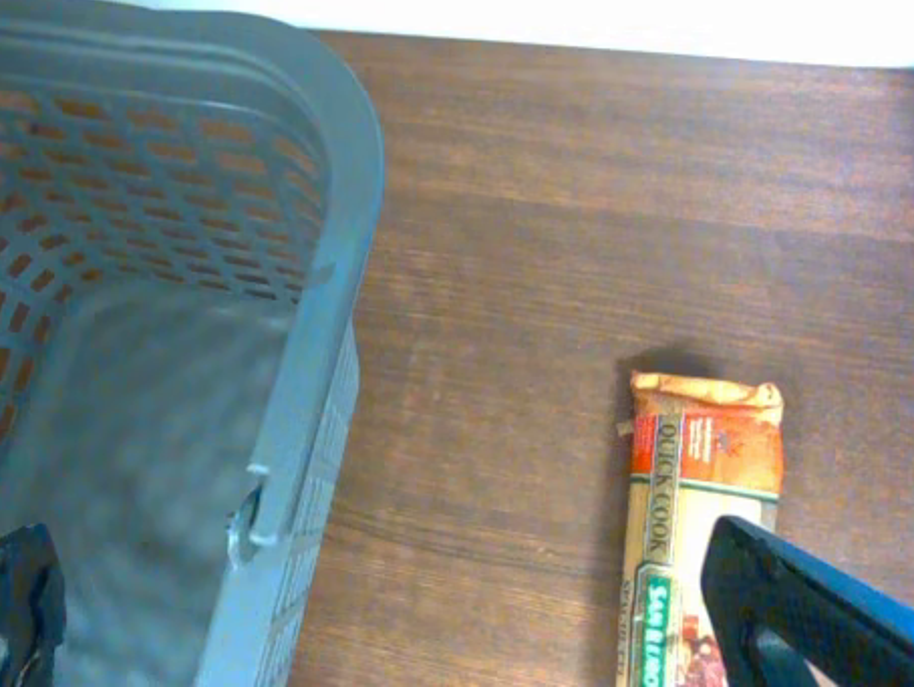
> If the hand keeps moving straight where it points, how far until the fingertips are level with the orange-red packet?
26.2 cm
> If the hand keeps moving straight where it points, how far until the fingertips are level with the basket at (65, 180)?
28.8 cm
> Tell me the sideways offset of the orange-red packet relative to the end effector.
20.1 cm right
> sideways offset the basket vs gripper
17.8 cm left
